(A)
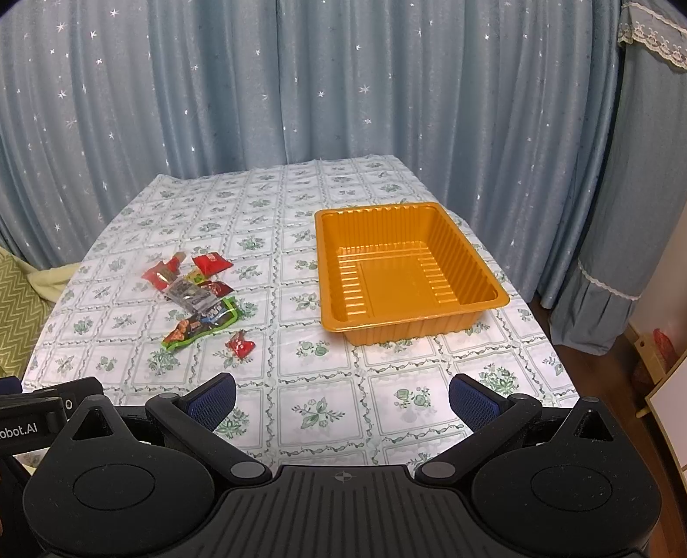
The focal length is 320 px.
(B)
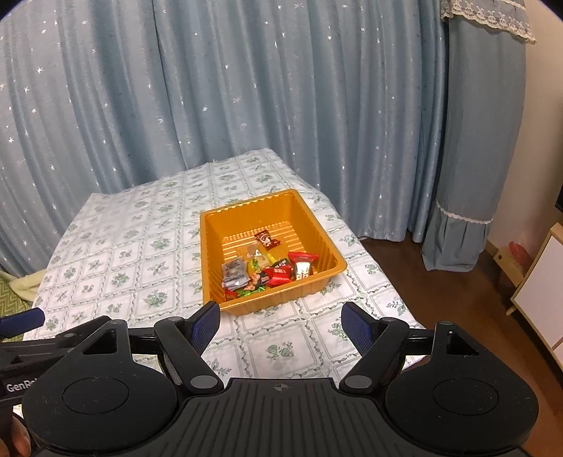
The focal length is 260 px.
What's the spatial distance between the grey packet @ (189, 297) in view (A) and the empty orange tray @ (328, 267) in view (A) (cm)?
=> Roughly 21.6 cm
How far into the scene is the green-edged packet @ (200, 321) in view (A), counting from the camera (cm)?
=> Roughly 41.2 cm
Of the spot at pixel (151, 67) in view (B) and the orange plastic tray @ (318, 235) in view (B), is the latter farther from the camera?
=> No
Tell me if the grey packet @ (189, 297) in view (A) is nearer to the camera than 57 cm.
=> Yes
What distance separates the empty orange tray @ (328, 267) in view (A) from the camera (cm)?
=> Roughly 42.9 cm
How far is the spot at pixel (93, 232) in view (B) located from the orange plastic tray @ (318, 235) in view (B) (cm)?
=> Roughly 71.2 cm
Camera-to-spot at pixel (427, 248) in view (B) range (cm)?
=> Roughly 141.4 cm
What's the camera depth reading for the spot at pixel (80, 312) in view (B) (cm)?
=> Roughly 44.8 cm
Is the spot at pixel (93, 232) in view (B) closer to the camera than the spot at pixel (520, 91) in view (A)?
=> Yes
